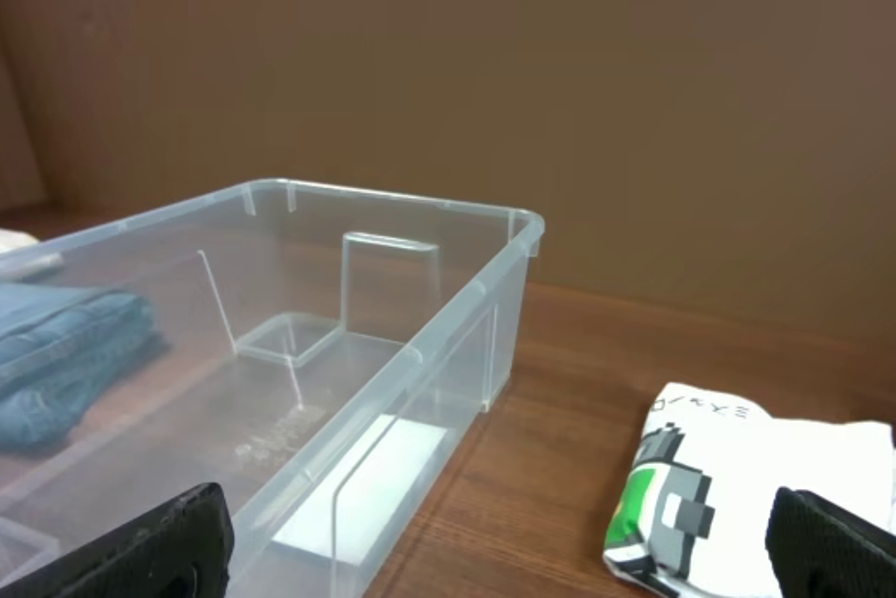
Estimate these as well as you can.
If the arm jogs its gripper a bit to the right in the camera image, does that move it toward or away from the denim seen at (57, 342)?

away from

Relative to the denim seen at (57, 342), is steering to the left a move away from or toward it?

toward

